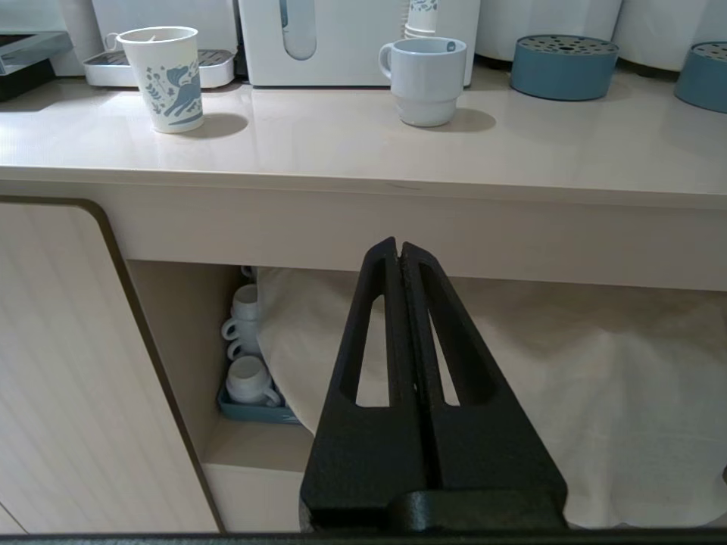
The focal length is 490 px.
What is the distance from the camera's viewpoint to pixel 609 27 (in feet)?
2.209

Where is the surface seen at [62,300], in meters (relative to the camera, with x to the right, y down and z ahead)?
(-0.335, 0.031, 0.542)

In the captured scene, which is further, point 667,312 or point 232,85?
point 667,312

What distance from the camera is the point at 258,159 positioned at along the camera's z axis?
1.503 ft

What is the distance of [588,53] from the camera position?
0.585 m

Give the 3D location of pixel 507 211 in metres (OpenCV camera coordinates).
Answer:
(0.126, -0.054, 0.434)

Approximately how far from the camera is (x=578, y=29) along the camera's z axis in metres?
0.649

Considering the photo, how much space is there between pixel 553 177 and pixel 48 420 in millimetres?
735

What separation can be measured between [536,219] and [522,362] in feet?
1.034

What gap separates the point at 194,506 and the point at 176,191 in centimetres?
59.3

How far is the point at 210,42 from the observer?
0.671 metres

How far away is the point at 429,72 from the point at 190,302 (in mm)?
440

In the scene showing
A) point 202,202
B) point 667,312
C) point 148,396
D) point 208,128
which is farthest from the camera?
point 667,312

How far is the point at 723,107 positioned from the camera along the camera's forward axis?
55.7 centimetres

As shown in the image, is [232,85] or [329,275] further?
[329,275]

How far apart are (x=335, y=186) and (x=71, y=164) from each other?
0.247 metres

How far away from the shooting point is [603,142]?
492 millimetres

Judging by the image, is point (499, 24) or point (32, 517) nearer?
point (499, 24)

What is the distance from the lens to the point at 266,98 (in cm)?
60.5

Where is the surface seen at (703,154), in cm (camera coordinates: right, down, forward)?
(32.1, -11.1, 46.8)

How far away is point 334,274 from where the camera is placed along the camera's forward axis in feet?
2.545

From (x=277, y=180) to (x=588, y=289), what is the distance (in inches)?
20.61

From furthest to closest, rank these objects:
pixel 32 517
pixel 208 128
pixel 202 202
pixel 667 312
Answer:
pixel 32 517, pixel 667 312, pixel 208 128, pixel 202 202
